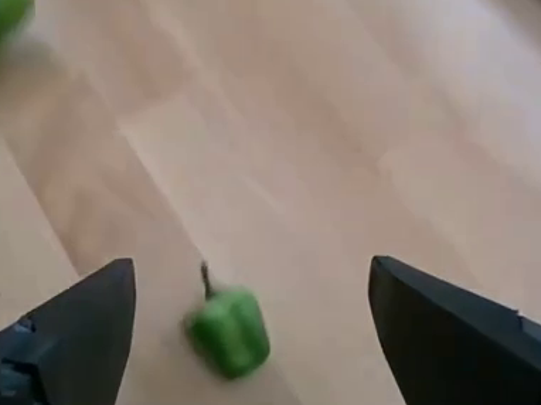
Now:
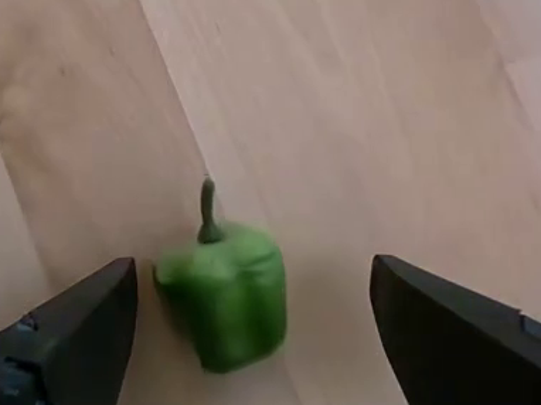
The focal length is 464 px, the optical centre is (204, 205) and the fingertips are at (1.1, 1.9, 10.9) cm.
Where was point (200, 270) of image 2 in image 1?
[207, 313]
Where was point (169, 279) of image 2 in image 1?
[191, 325]
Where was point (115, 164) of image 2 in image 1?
[148, 268]
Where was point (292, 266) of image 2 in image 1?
[271, 308]
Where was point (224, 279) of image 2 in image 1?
[222, 315]
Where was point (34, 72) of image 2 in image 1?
[92, 224]
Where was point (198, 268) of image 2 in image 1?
[206, 312]
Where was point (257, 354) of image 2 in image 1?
[253, 363]
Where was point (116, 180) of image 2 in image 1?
[151, 277]
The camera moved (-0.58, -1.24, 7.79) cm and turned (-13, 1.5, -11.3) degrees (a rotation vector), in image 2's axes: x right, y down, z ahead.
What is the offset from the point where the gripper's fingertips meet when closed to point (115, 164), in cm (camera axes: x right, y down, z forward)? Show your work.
Match in image 1: (148, 268)
Lens distortion: small
Without the rotation = (148, 268) rotated by (13, -1.5, 11.3) degrees = (135, 149)
Disparity in x = 135 - 115 = 20 px
Pixels from centre = 135 - 204 = -69 px
Depth = (focal length * move right - pixels from centre * move ahead) / disparity = (464 * (-0.58) - (-69) * 7.79) / 20 = (-269.12 - (-537.51)) / 20 = 268.39 / 20 = 13.4 cm
Right of the camera = (x - centre x) * depth / focal length = (115 - 204) * 13.4 / 464 = -2.6 cm
Down from the camera = (y - centre y) * depth / focal length = (164 - 205) * 13.4 / 464 = -1.2 cm
From the fingertips = (right, down, depth) - fingertips = (-2.6, -1.2, 13.4) - (1.1, 1.9, 10.9) = (-3.7, -3.1, 2.5) cm
Would closing now pinch that exact spot? no
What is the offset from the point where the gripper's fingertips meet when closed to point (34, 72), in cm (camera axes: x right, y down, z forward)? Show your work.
Match in image 1: (92, 224)
Lens distortion: small
Without the rotation = (92, 224) rotated by (13, -1.5, 11.3) degrees = (85, 94)
Disparity in x = 85 - 34 = 51 px
Pixels from centre = 85 - 204 = -119 px
Depth = (focal length * move right - pixels from centre * move ahead) / disparity = (464 * (-0.58) - (-119) * 7.79) / 51 = (-269.12 - (-927.01)) / 51 = 657.89 / 51 = 12.9 cm
Right of the camera = (x - centre x) * depth / focal length = (34 - 204) * 12.9 / 464 = -4.7 cm
Down from the camera = (y - centre y) * depth / focal length = (72 - 205) * 12.9 / 464 = -3.7 cm
From the fingertips = (right, down, depth) - fingertips = (-4.7, -3.7, 12.9) - (1.1, 1.9, 10.9) = (-5.8, -5.6, 2.0) cm
Would closing now pinch that exact spot? no
